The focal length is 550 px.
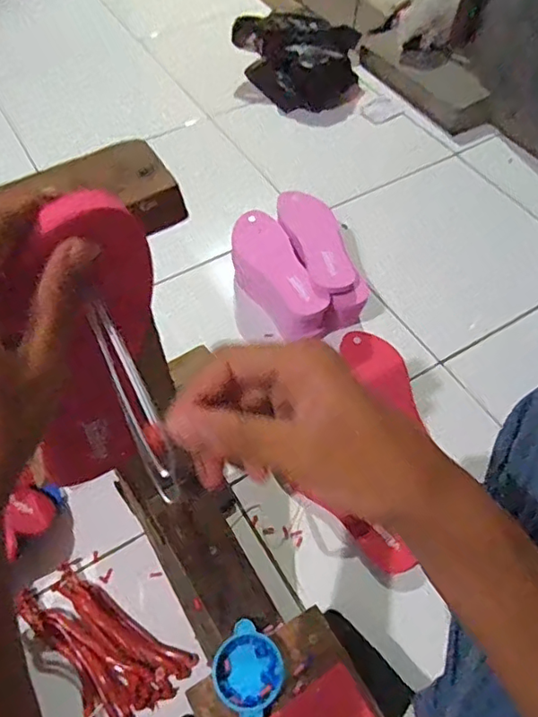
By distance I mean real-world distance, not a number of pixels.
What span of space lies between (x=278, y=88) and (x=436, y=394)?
31.70 inches

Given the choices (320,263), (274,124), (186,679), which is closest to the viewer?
(186,679)

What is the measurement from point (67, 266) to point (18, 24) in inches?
60.67

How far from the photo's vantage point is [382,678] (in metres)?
0.602

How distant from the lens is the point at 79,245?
9.94 inches

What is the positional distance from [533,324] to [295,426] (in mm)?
1011

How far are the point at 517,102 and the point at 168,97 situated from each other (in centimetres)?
77.9

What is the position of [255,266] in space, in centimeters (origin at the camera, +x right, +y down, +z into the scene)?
(-2.1, -14.8, 89.0)

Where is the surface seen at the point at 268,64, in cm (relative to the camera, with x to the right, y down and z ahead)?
(-0.1, -66.1, 123.9)

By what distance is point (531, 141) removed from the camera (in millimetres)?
1234

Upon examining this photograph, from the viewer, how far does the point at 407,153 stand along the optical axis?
1220 mm

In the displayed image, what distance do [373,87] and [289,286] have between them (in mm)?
698

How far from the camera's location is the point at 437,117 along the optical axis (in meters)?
1.244

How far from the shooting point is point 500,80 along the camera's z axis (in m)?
1.195

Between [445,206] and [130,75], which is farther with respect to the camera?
[130,75]

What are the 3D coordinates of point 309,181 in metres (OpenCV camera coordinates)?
(0.093, -0.404, 1.258)

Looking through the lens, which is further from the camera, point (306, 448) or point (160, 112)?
point (160, 112)

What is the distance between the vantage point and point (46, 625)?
665 millimetres

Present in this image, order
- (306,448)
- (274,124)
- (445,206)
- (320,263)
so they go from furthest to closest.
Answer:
(274,124), (445,206), (320,263), (306,448)

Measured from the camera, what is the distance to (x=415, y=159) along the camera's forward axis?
3.961 ft

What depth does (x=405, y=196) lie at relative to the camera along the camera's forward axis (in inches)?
43.11

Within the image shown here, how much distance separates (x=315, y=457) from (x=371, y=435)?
0.089ft

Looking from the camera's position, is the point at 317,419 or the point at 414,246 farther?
the point at 414,246
